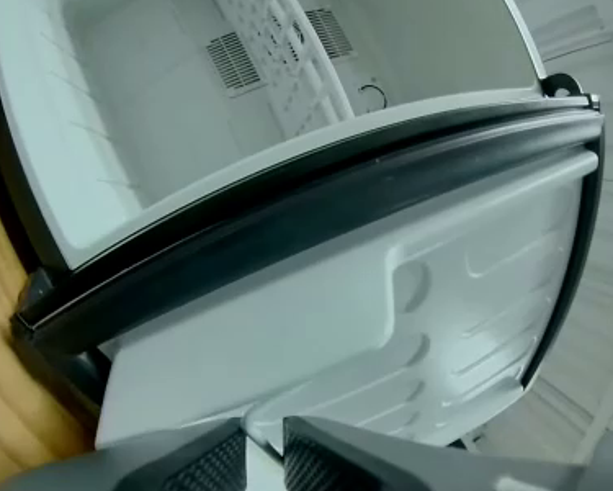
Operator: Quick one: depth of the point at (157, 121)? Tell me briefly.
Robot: The distance between the lens and the point at (157, 121) is 29.7 cm.
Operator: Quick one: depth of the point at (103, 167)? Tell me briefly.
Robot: The distance between the lens and the point at (103, 167) is 19.5 cm.
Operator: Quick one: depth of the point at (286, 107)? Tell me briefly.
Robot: The distance between the lens and the point at (286, 107) is 29.1 cm.
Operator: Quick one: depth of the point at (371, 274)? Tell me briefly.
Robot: The distance between the lens and the point at (371, 274) is 9.5 cm.
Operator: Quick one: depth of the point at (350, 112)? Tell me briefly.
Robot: The distance between the lens and the point at (350, 112) is 18.1 cm.
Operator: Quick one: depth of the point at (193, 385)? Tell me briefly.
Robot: The distance between the lens and the point at (193, 385) is 7.3 cm.
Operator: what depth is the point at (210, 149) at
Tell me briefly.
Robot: The camera is separated from the point at (210, 149) by 32.0 cm.
